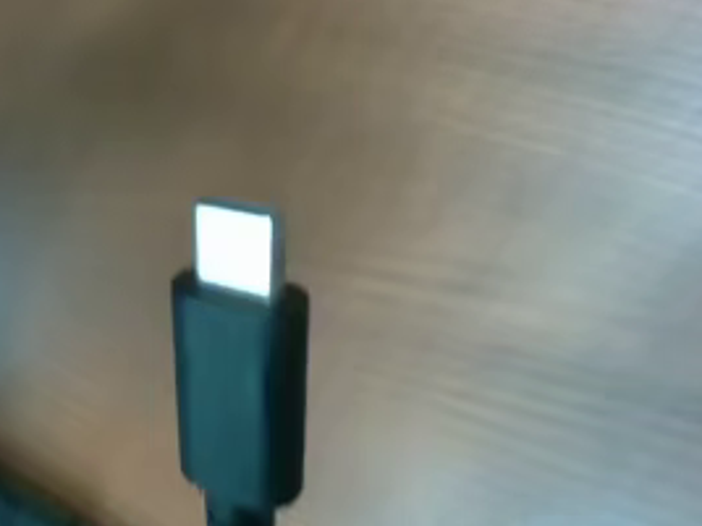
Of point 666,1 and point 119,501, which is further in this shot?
point 119,501

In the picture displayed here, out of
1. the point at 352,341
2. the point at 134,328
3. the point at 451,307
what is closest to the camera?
the point at 451,307

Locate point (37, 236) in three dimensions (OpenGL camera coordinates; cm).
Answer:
(-17.7, 1.5, -46.5)

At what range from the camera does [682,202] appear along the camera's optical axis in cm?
31.4

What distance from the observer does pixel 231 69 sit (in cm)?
39.7

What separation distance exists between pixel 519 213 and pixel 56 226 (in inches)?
10.09

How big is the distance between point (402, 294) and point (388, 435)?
63mm

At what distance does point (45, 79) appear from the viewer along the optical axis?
0.452m

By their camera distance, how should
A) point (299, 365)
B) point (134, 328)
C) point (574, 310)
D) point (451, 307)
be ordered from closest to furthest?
point (299, 365), point (574, 310), point (451, 307), point (134, 328)

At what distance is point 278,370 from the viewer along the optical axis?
0.279 feet

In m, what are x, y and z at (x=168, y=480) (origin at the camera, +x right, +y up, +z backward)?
(-0.096, -0.114, -0.434)

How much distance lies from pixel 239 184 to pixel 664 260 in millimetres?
187

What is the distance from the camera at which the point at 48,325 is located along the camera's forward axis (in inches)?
18.39

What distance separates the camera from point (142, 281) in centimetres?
43.2

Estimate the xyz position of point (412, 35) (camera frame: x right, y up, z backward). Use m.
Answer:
(0.024, 0.093, -0.354)

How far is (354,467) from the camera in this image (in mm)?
382

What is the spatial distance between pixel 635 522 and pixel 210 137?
246mm

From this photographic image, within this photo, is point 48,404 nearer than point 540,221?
No

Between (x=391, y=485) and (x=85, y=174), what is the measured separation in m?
0.227

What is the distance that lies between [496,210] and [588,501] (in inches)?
4.65

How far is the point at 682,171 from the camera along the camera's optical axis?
313 millimetres

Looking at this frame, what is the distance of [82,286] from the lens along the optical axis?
452 mm

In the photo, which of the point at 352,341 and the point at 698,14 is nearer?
the point at 698,14
